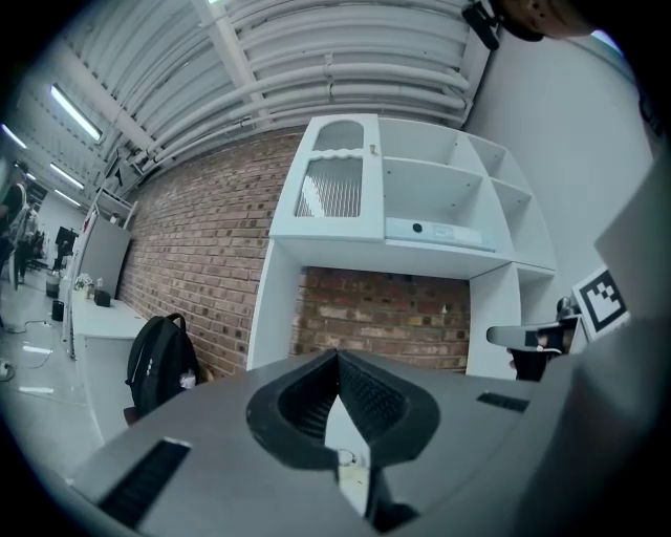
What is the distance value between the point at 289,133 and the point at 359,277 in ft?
4.442

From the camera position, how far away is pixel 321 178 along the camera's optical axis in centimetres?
45.5

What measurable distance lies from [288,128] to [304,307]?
1536 mm

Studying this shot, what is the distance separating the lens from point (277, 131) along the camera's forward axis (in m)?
1.139

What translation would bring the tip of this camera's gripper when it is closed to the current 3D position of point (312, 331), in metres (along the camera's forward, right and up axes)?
(0.536, -0.101, -0.212)

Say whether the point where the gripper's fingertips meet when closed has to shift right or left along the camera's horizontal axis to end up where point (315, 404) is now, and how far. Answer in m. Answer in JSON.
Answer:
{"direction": "left", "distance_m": 0.020}

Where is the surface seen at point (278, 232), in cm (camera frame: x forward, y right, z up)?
(41.1, -15.3, 10.0)

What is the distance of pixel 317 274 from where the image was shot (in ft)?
2.328

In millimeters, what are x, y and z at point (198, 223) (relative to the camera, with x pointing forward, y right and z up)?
(933, -997, 334)

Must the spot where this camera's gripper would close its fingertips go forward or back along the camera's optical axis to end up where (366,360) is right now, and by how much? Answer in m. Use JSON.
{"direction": "back", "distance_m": 0.019}

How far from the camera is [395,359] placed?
1.889ft

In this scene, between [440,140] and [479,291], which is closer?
[479,291]

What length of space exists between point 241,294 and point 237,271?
13.2 cm

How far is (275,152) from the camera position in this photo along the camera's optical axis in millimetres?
1020

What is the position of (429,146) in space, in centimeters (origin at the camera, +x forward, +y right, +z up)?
(59.4, 46.0, 60.2)

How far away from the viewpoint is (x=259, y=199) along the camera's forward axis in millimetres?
888

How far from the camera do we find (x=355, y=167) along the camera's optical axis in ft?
1.477

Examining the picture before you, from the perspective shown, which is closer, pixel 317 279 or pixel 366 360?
pixel 366 360

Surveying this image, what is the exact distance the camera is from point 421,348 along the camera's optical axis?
57.3cm

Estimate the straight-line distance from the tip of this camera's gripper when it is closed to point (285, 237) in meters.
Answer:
0.363

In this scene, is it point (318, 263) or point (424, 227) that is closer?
point (424, 227)

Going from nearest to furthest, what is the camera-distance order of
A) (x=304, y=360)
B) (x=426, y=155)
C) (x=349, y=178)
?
(x=304, y=360)
(x=349, y=178)
(x=426, y=155)

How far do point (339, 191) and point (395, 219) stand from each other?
0.179 metres

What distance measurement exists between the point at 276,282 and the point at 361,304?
36.3 centimetres

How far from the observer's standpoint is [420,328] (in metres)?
0.595

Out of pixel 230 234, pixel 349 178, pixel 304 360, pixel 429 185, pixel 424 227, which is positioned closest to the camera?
pixel 304 360

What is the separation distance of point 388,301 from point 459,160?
0.735 metres
